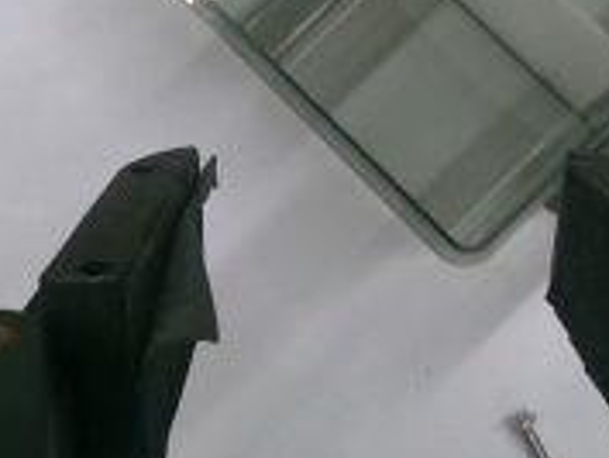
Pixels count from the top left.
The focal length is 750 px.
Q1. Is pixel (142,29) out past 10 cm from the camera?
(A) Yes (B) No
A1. (A) Yes

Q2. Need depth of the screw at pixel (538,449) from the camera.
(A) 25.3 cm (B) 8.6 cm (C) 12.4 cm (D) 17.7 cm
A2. (D) 17.7 cm

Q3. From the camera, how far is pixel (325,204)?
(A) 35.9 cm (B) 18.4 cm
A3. (B) 18.4 cm

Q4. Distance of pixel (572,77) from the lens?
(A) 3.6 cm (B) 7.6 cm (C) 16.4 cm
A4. (C) 16.4 cm

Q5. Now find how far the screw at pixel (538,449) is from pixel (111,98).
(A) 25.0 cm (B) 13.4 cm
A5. (B) 13.4 cm

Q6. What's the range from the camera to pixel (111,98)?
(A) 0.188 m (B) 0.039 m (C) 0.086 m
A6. (A) 0.188 m

